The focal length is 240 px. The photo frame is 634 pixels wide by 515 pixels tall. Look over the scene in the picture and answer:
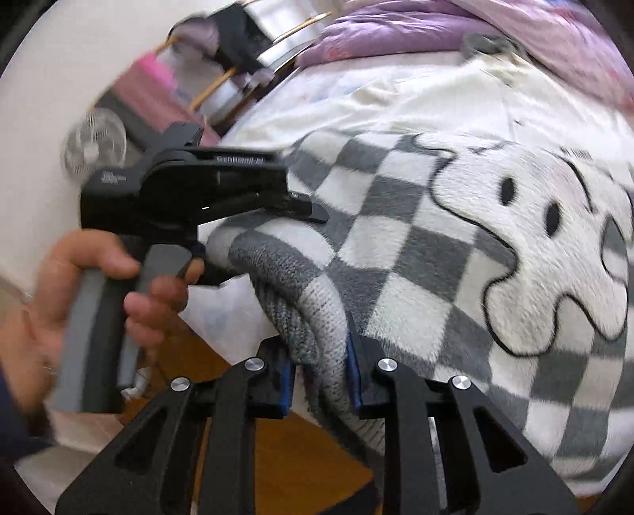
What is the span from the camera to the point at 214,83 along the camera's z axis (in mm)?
987

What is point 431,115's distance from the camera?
0.272 meters

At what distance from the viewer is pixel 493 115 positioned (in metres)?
0.221

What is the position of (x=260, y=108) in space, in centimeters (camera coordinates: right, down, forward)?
(-17.2, -45.3, 60.5)

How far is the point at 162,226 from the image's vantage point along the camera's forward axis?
0.421ft

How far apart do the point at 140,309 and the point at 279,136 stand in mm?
428

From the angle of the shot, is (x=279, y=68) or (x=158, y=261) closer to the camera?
(x=158, y=261)

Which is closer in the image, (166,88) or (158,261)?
(158,261)

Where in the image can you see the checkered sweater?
[416, 253]

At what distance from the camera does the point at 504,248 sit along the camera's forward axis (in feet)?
0.536

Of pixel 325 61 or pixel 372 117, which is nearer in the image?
pixel 372 117

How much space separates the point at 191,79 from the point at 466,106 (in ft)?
4.984

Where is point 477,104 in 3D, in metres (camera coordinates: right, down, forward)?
(0.223, -0.224, 0.240)

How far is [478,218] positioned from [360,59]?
61.3cm

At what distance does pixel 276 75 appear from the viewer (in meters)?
1.204

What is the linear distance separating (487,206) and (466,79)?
27.9 centimetres

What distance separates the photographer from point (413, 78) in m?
0.327

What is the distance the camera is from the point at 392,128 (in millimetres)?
295
